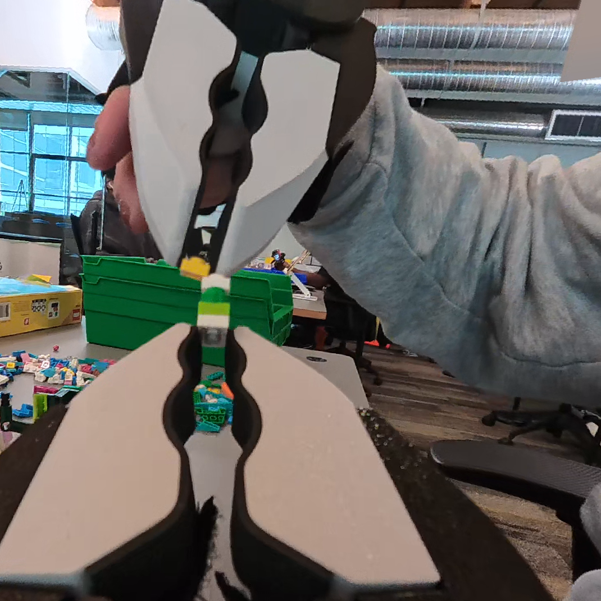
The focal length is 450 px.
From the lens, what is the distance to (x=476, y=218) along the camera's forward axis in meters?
0.33

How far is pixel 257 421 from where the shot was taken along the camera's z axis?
8.9 cm

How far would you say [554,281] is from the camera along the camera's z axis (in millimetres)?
333

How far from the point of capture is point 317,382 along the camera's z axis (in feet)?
0.34

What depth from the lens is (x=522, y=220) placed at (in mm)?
336

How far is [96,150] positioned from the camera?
15.8 cm

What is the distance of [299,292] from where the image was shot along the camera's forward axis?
8.337 ft

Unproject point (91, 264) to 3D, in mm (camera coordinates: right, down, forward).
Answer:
(-303, -50, 614)

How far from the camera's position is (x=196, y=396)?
464mm

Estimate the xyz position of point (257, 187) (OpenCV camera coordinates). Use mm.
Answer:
(-15, -32, 139)

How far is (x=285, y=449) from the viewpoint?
83 mm
